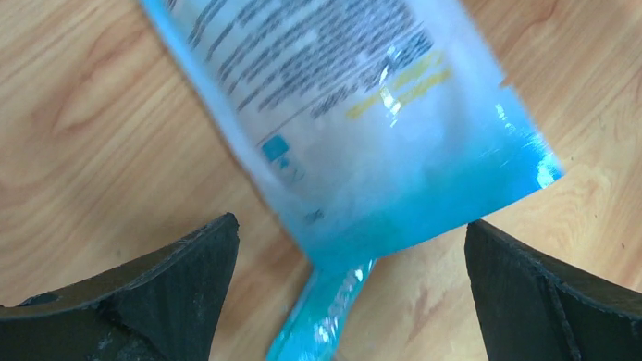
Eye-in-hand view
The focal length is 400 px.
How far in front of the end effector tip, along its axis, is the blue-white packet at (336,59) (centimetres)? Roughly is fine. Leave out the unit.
2
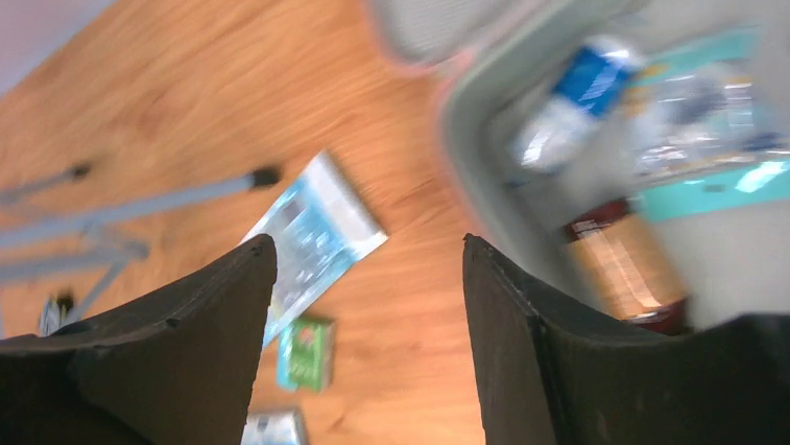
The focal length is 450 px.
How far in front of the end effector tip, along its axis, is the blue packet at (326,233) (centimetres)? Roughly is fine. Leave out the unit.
13
